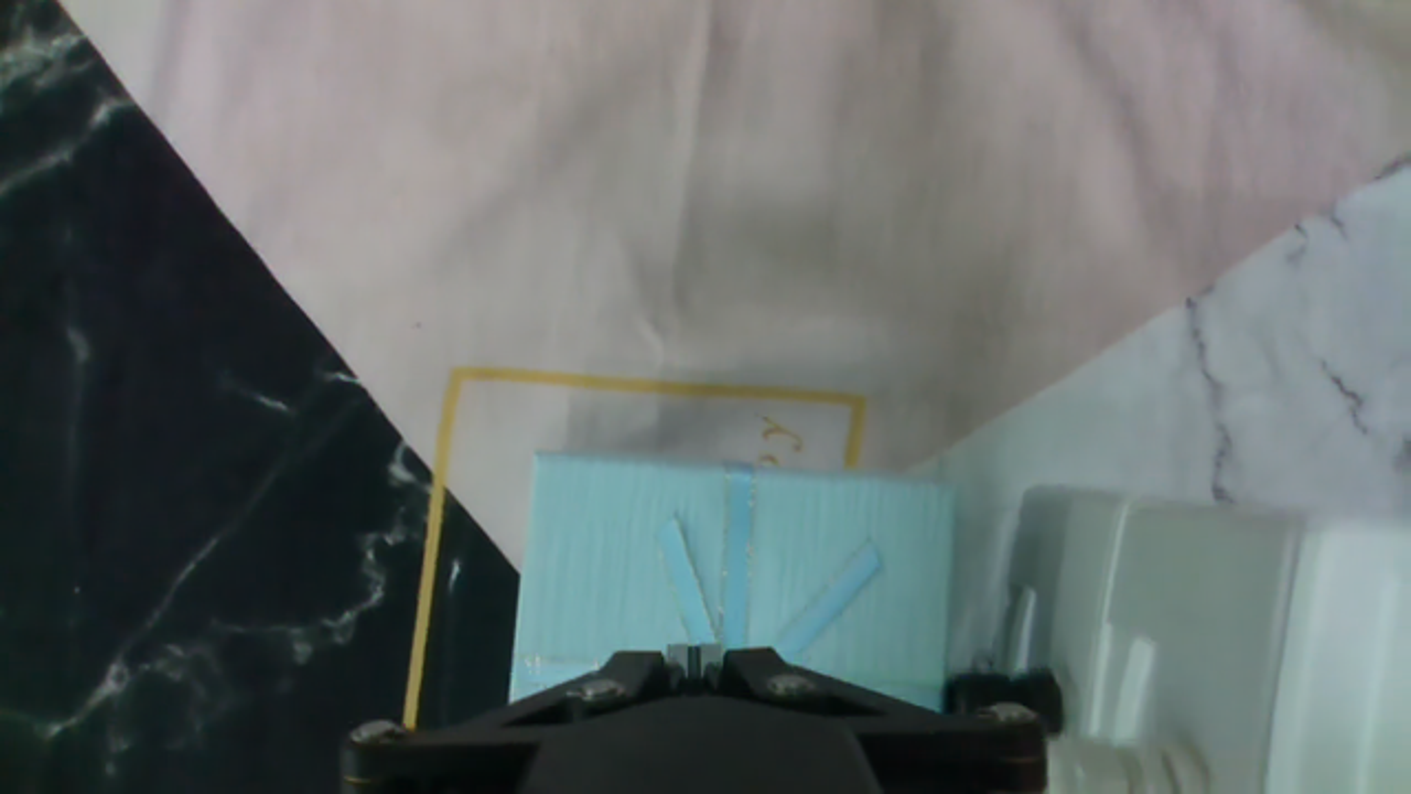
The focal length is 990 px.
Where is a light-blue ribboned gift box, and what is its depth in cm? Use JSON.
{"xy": [737, 554], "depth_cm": 34.5}
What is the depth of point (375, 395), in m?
0.411
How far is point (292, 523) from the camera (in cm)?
40.7
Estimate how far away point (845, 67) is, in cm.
43.0
